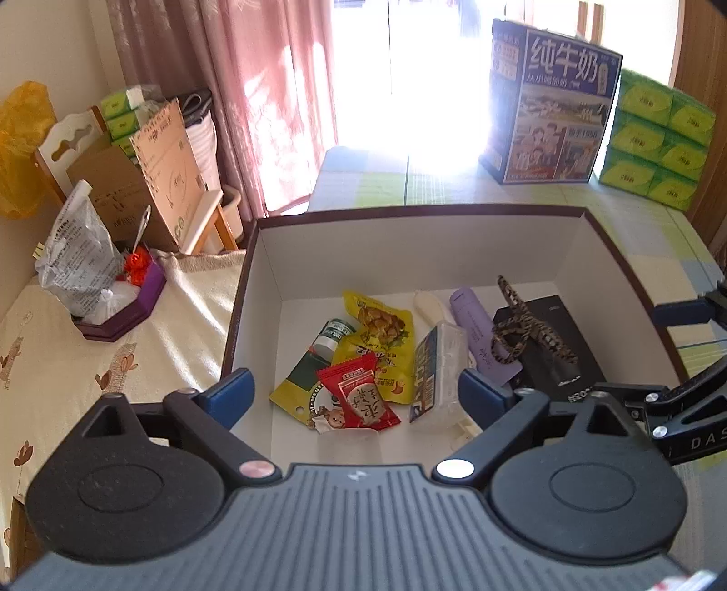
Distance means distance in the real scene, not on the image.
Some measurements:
Going straight from point <268, 119> to point <296, 245> covers 129 cm.
Point <296, 245> is at a depth of 31 cm.
Point <103, 167> lies at roughly 69 cm from the camera.
Between point <425, 107> and point <566, 157>, the object deeper in the scene is point <425, 107>.
Measured from the camera, point <289, 185> sits behind point <268, 119> by 26 cm.
